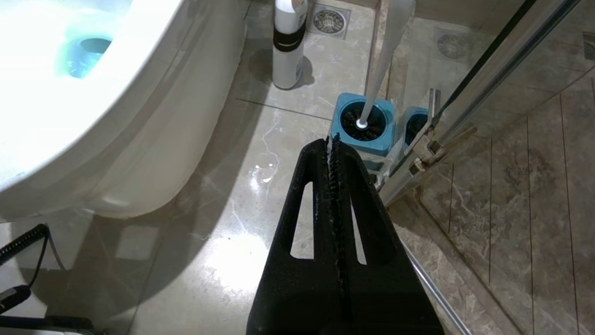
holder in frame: 1
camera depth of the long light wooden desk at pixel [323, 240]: not visible
